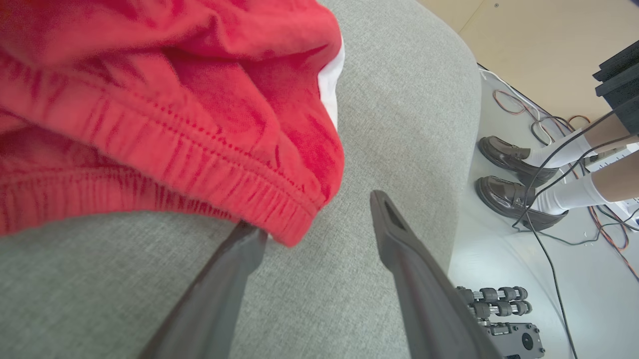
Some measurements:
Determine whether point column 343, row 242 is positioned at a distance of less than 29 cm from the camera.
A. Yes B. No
A
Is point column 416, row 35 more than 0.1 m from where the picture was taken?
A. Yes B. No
A
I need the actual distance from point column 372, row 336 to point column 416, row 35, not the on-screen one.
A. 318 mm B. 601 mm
A
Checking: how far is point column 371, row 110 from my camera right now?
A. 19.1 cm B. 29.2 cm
A
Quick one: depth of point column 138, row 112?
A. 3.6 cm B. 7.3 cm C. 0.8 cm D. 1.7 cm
B
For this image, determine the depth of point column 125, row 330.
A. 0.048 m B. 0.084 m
B
